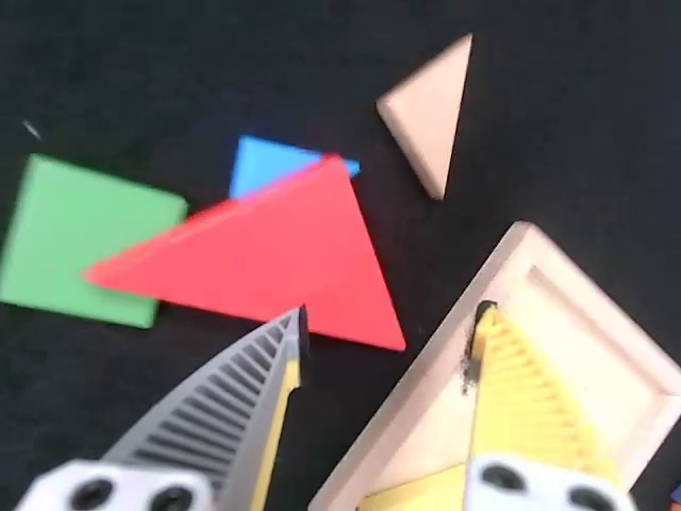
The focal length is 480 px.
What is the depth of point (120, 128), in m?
0.124
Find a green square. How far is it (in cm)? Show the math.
Position in the image: (73, 241)
Edge pixels: (69, 314), (110, 175)
Size in the image = √((110 − 69)² + (314 − 175)²) = 145 px
True size ≈ 3.5 cm
Depth = focal length × true size ÷ size in the image = 480 × 3.5 ÷ 145 = 11.6 cm
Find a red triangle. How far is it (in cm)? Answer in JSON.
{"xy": [267, 257], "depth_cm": 12.7}
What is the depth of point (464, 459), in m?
0.165
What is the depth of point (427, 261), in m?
0.154
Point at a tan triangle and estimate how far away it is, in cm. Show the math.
Position in the image: (431, 113)
Edge pixels: (377, 103), (458, 118)
Size in the image = √((458 − 377)² + (118 − 103)²) = 82 px
True size ≈ 2.5 cm
Depth = focal length × true size ÷ size in the image = 480 × 2.5 ÷ 82 = 14.6 cm
